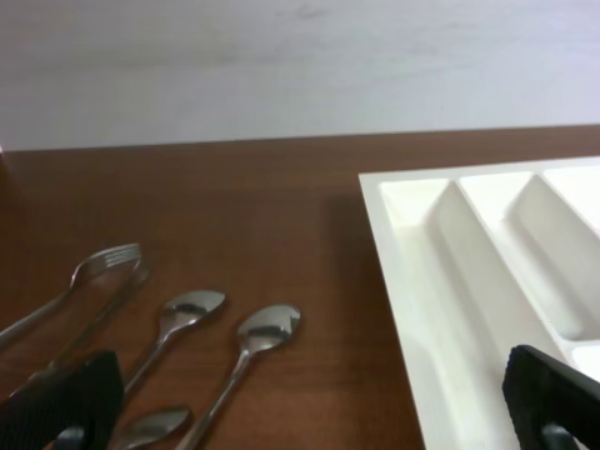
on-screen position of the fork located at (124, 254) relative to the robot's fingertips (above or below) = above
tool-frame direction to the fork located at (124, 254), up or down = down
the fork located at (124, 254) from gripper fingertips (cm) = 37.6
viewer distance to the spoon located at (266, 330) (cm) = 32.1
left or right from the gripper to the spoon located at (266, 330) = left
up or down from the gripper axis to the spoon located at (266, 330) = down
